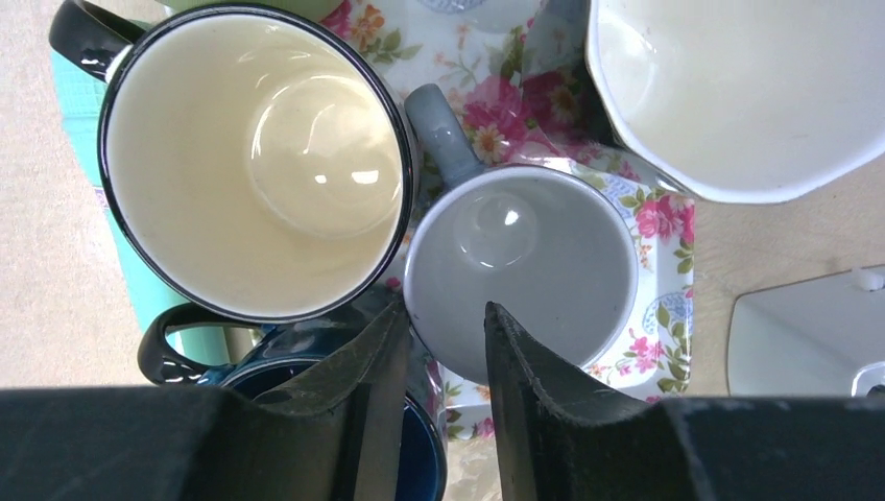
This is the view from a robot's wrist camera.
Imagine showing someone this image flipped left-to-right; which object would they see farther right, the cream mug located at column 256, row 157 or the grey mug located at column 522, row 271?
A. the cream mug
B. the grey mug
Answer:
A
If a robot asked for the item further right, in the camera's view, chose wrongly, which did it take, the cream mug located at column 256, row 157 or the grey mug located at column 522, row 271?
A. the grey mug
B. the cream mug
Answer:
B
